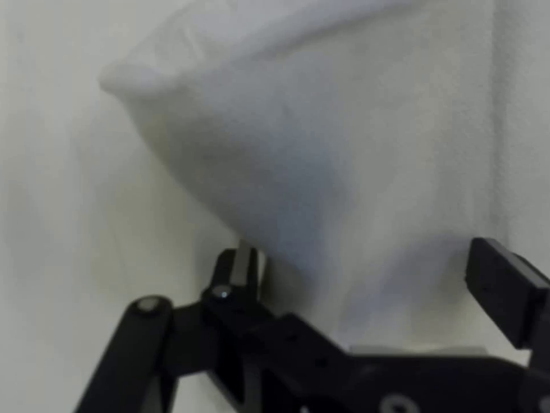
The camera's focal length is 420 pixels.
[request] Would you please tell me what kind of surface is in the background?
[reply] The background is a plain, pale, off-white surface.
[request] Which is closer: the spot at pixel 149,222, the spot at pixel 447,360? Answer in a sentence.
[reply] Between the spot at pixel 149,222 and the spot at pixel 447,360, the one that comes first in depth is the spot at pixel 447,360.
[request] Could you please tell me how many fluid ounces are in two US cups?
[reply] 16 US fluid ounces
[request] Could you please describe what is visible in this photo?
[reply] A pale, whitish-grey piece of fabric fills much of the view, with a folded edge and soft shadows across it. Black gripper parts with visible screws reach in from the bottom and right edges. The picture is somewhat blurry.
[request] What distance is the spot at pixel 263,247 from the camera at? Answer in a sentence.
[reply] As far as I can tell, the spot at pixel 263,247 is 0.169 m from the camera.
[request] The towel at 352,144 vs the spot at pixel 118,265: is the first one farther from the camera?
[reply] No
